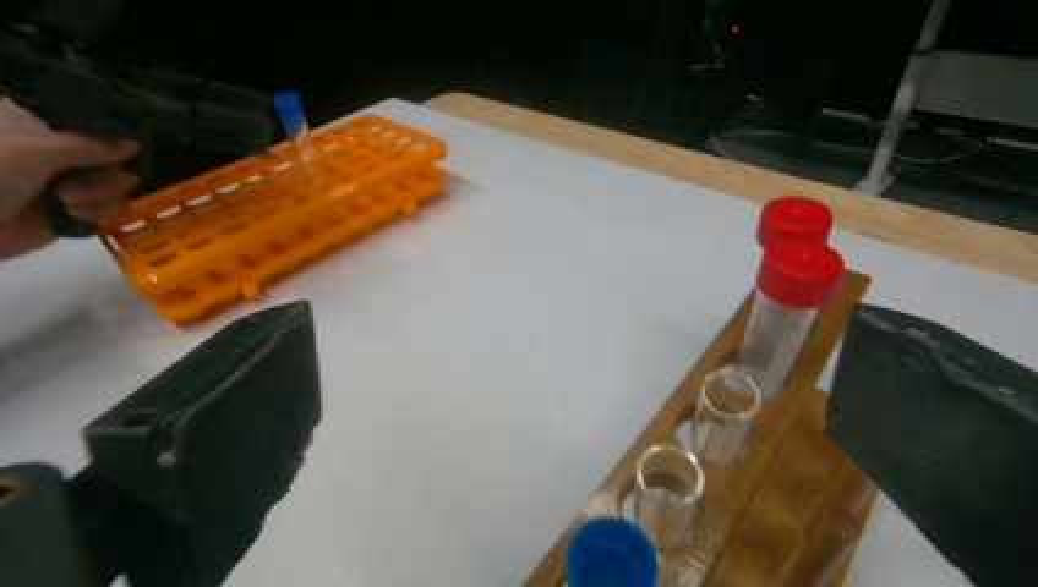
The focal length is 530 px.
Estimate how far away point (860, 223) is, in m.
0.414
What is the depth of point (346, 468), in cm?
26.0
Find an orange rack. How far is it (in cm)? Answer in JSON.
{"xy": [226, 231], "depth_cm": 35.9}
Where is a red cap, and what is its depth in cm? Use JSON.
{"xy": [801, 265], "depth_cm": 14.4}
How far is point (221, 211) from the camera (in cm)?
37.6
